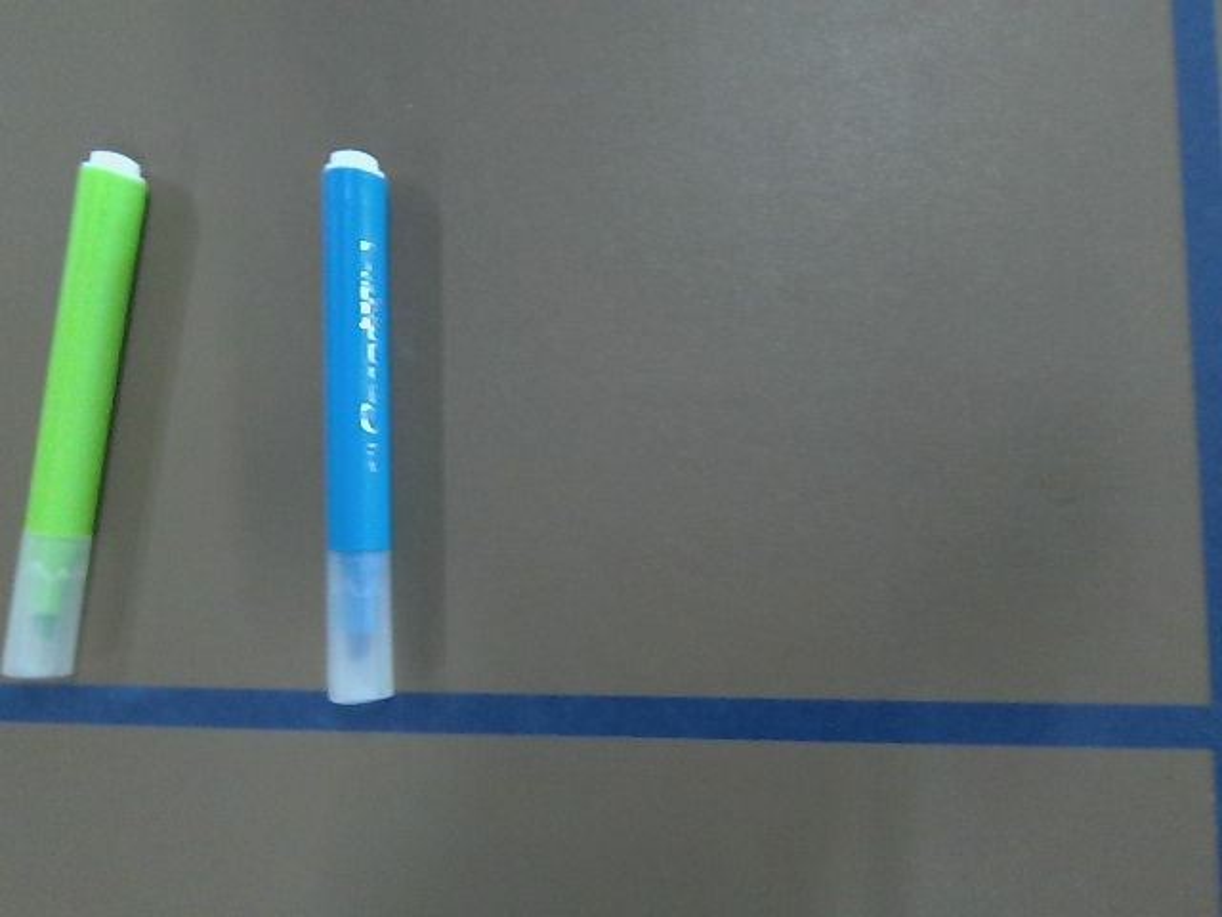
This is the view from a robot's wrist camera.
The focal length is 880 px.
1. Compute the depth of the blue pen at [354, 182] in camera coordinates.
21 cm
